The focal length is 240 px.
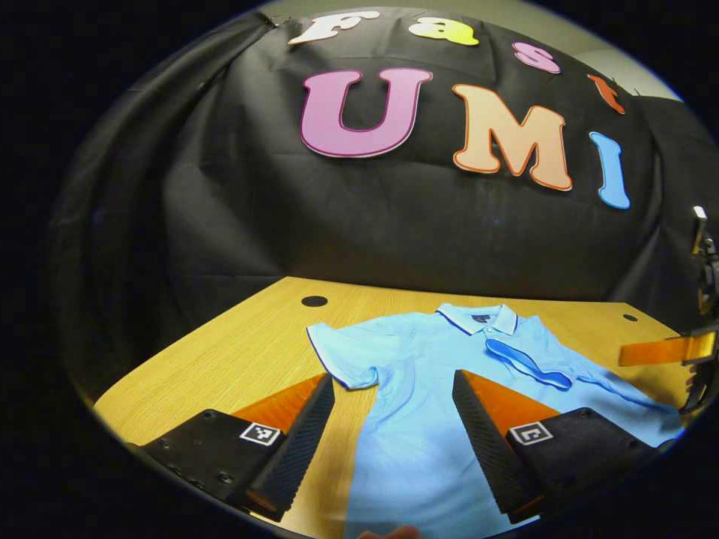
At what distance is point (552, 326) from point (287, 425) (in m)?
0.516

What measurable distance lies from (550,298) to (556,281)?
0.058 m

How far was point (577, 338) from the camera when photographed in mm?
301

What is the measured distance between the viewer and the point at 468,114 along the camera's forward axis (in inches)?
16.63

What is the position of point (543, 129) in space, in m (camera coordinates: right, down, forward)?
(0.456, -0.434, 0.380)

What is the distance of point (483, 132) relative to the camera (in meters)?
0.426

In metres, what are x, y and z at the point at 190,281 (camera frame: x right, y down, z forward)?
(-0.570, 0.040, 0.655)

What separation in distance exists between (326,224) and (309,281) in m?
0.165

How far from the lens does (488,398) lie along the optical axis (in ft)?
0.298

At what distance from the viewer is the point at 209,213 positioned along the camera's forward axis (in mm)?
590

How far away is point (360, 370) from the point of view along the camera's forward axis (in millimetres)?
266

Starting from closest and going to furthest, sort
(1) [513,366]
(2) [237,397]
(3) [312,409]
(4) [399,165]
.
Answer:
(3) [312,409], (2) [237,397], (1) [513,366], (4) [399,165]

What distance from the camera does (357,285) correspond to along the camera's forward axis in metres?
0.574

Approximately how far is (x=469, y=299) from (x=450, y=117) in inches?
19.98

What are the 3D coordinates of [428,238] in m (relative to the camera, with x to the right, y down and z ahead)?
(0.152, -0.080, 0.516)

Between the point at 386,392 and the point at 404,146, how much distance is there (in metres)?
0.538

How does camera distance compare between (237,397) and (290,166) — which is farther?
(290,166)

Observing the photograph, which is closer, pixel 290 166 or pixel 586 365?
pixel 586 365

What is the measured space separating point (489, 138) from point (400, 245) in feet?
1.233

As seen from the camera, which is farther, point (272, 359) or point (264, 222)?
point (264, 222)

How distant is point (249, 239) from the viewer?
1.941 ft

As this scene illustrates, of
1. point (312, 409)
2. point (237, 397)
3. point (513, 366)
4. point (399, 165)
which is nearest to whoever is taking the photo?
point (312, 409)

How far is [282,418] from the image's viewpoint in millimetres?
84
